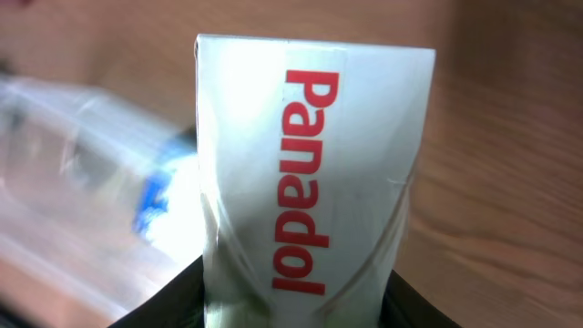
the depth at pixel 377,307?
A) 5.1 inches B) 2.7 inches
B) 2.7 inches
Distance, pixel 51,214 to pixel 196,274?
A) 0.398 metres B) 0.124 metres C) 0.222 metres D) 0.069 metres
A) 0.398 metres
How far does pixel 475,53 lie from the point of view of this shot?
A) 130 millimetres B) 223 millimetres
B) 223 millimetres
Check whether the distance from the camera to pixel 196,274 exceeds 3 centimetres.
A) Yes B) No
A) Yes
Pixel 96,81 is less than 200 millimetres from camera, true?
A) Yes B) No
B) No
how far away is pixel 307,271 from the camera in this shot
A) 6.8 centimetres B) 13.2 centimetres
A) 6.8 centimetres
